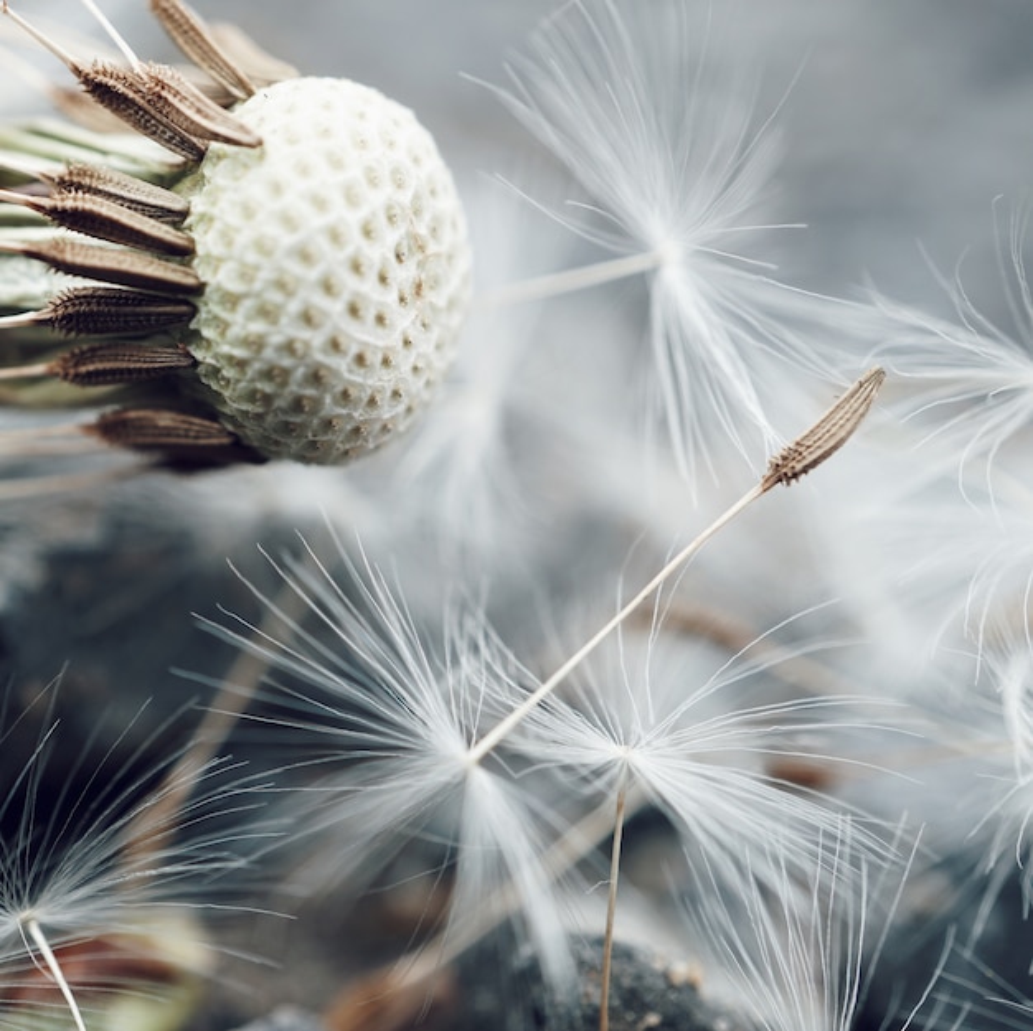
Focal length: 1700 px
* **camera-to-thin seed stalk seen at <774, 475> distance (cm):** 4.1
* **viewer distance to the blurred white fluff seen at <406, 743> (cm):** 4.4
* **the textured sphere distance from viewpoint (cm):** 4.0
